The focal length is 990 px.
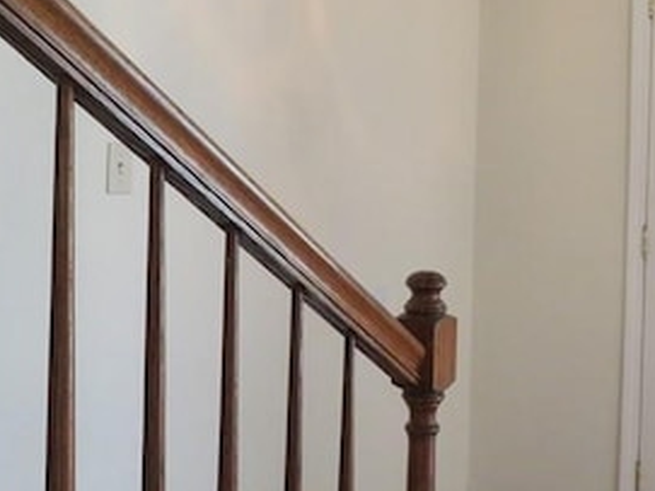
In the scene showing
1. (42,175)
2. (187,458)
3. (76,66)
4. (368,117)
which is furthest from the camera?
(368,117)

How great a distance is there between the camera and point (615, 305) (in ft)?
11.0

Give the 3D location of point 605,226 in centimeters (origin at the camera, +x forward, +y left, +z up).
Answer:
(335, -97, 6)

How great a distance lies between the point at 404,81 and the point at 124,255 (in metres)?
1.25

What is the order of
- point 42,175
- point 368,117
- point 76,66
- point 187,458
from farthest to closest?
1. point 368,117
2. point 187,458
3. point 42,175
4. point 76,66

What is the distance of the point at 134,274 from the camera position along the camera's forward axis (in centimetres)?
240

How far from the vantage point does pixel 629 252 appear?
130 inches

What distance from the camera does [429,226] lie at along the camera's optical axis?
3420 mm

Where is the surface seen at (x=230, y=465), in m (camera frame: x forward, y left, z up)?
(1.36, 0.12, -0.29)

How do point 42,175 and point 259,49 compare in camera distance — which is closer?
point 42,175

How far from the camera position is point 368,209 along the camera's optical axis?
3.12 metres

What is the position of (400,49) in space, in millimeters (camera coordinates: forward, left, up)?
(3196, -236, 640)

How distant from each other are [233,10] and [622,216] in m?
1.54

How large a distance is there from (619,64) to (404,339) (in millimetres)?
2068

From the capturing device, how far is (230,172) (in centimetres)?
125

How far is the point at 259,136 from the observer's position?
8.81 feet

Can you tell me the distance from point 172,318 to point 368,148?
901mm

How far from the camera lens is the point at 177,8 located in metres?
2.42

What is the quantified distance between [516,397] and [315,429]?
946 millimetres

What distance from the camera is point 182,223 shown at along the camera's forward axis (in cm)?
253

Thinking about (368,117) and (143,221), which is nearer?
(143,221)

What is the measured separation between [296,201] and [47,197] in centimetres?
81

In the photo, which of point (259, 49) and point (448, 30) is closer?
point (259, 49)
